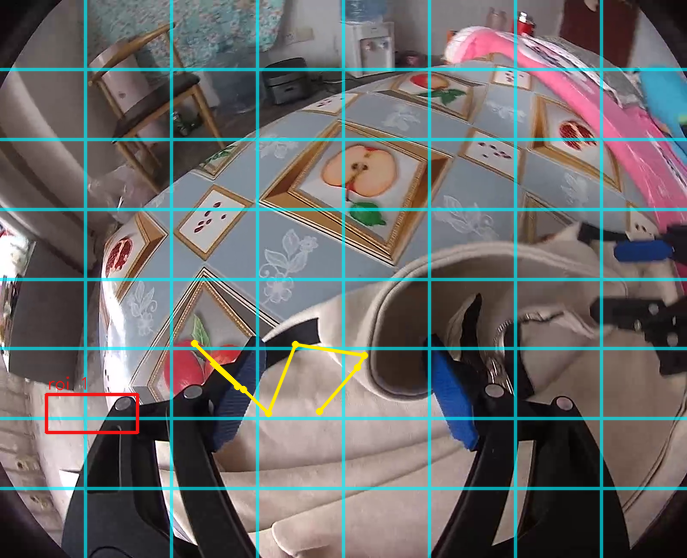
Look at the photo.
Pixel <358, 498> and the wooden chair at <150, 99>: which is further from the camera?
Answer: The wooden chair at <150, 99>.
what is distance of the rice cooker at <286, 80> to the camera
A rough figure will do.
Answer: Approx. 1.02m.
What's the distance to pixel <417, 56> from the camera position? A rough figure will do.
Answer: Approx. 1.30m.
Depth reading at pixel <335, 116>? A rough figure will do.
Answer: Approx. 0.27m.
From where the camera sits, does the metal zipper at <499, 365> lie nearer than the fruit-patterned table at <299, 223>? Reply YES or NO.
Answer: YES.
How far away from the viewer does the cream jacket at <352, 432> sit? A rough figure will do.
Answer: Approx. 0.13m.
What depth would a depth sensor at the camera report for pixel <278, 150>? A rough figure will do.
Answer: Approx. 0.25m.
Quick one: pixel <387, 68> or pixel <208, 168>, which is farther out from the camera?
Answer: Pixel <387, 68>.
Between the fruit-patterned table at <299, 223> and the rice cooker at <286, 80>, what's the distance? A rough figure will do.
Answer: Approx. 1.24m.
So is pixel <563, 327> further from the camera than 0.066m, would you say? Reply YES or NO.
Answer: YES.
